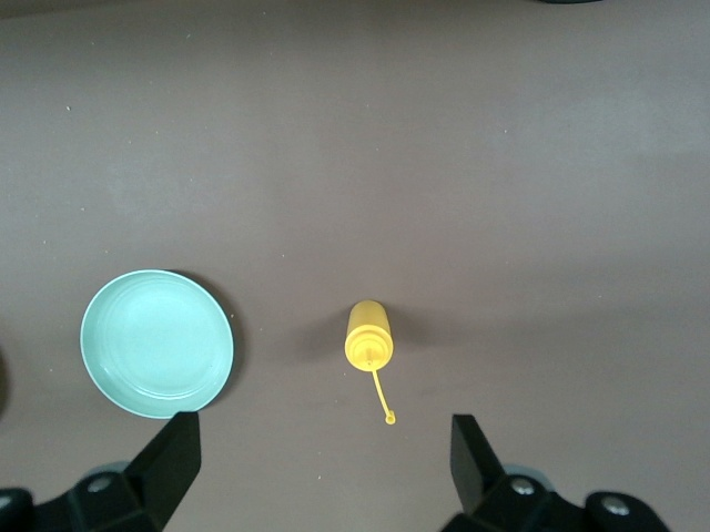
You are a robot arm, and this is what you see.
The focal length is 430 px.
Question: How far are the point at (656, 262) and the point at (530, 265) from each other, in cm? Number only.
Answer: 16.0

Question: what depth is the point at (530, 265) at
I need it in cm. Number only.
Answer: 54.8

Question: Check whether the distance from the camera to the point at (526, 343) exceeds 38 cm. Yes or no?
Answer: Yes

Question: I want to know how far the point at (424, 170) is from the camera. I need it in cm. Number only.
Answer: 53.6

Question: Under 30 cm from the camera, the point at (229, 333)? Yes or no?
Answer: No

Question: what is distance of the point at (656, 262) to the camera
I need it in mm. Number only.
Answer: 544

